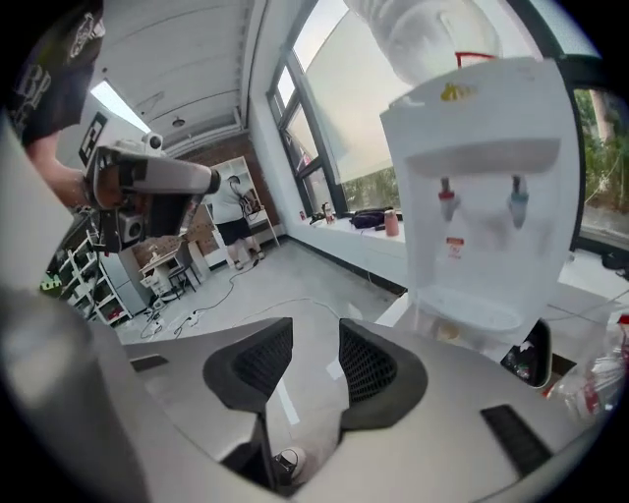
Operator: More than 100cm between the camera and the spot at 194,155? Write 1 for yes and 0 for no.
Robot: 1
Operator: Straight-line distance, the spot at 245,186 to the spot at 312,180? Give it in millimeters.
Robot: 1427mm
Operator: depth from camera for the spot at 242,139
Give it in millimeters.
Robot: 2413mm
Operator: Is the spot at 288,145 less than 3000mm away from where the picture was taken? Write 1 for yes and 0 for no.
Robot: 1
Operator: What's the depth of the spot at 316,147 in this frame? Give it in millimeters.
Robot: 1375mm
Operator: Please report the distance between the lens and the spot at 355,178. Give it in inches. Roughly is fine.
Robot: 49in
